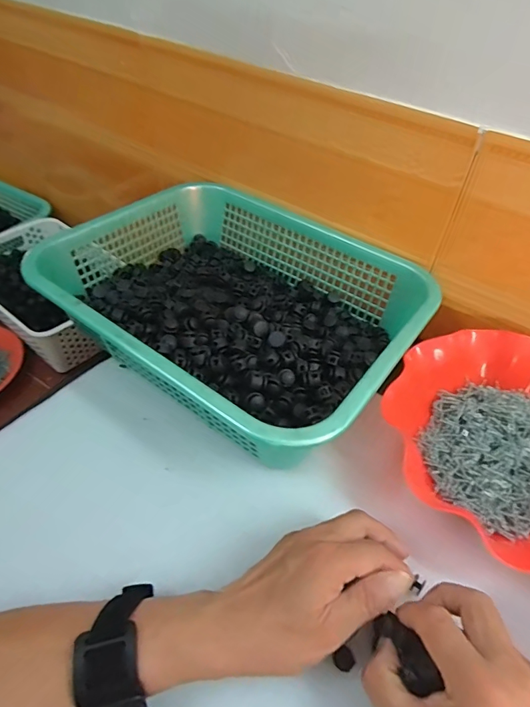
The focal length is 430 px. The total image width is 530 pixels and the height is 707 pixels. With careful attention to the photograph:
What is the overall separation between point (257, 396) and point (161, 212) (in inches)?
13.55

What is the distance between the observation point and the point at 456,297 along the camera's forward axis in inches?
19.80

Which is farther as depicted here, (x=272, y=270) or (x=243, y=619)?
(x=272, y=270)

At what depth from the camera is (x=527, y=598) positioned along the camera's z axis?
0.352 m

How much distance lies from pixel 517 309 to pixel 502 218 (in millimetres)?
108

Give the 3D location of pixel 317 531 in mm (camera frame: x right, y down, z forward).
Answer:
(39, 129, 324)

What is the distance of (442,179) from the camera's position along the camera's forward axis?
1.405 feet

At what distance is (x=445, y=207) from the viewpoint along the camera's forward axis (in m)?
0.444

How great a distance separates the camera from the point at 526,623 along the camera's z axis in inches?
13.45

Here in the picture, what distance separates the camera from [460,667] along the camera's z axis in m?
0.240

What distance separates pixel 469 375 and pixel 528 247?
144mm

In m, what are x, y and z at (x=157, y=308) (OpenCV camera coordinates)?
(-0.111, -0.048, 0.453)

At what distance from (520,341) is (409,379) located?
0.124 metres

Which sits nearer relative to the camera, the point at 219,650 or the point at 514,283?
the point at 219,650

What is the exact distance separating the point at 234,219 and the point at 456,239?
0.308 meters

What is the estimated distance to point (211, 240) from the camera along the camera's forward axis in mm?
653

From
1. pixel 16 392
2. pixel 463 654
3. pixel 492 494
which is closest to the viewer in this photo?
pixel 463 654

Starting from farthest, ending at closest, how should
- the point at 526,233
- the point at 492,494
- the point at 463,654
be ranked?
the point at 526,233 > the point at 492,494 > the point at 463,654

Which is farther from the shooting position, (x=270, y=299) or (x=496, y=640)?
(x=270, y=299)

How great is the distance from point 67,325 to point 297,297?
38.9 centimetres

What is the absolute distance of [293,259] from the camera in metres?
0.589

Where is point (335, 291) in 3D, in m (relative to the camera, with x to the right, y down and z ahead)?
(0.092, -0.082, 0.557)

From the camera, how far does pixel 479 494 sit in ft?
1.243
